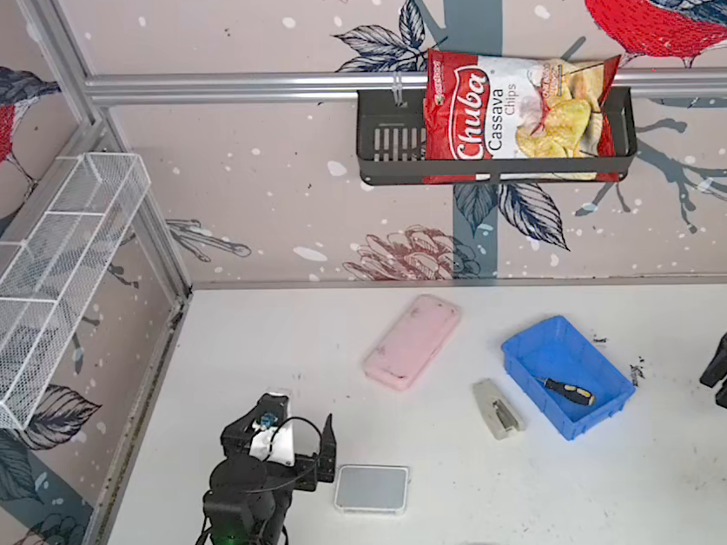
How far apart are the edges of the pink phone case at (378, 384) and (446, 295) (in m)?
0.22
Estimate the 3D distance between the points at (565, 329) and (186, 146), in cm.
70.9
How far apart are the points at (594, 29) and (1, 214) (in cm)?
84.6
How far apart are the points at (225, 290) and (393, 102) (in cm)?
55.1
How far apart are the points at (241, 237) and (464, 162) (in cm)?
51.5
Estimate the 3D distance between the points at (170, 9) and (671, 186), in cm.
84.8
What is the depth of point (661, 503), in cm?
94.9
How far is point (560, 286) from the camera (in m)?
1.26
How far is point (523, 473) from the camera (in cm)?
97.4
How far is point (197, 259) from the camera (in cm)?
122.8
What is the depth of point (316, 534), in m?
0.91
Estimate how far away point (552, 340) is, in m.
1.12
